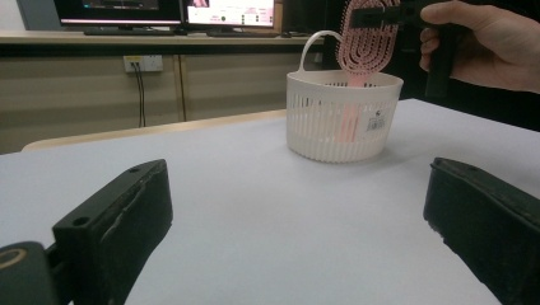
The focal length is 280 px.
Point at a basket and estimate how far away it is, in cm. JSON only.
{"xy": [340, 116], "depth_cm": 32.4}
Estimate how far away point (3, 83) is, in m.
1.101
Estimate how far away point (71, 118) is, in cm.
125.9
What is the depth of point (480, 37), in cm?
27.8
